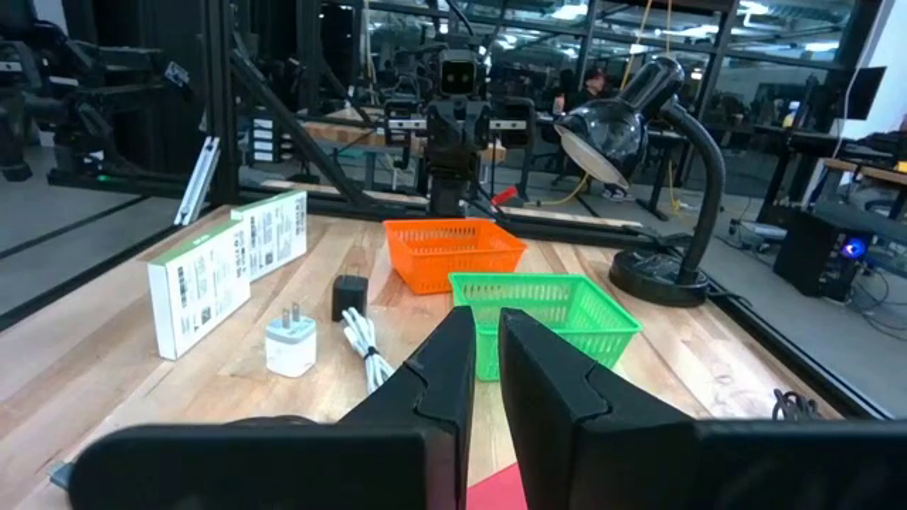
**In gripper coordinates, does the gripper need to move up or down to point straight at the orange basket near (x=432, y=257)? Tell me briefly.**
Go down.

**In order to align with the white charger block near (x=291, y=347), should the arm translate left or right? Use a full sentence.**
Aligning the TCP with the white charger block near (x=291, y=347) requires a shift to the left.

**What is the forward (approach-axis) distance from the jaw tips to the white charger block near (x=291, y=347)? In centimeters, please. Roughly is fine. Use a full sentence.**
In the gripper's forward direction, the gap from the tips to the white charger block near (x=291, y=347) measures 22 cm.

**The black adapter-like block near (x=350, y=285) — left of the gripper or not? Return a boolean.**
true

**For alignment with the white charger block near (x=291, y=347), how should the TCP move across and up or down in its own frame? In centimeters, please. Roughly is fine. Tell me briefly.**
It's 14 cm left and 14 cm down.

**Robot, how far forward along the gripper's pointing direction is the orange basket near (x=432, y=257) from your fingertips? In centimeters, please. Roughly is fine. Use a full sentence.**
The remaining forward travel before the fingers are even with the orange basket near (x=432, y=257) is 39 cm.

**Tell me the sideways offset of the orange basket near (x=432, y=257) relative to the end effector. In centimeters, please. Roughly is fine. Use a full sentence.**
With respect to the gripper tips, the lateral displacement of the orange basket near (x=432, y=257) is 3 cm left.

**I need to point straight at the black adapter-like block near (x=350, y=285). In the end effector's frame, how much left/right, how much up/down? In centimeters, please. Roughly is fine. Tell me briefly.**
The gripper should go 11 cm left and 13 cm down.

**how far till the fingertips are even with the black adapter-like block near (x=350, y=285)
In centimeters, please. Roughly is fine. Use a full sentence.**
The remaining forward travel before the fingers are even with the black adapter-like block near (x=350, y=285) is 32 cm.

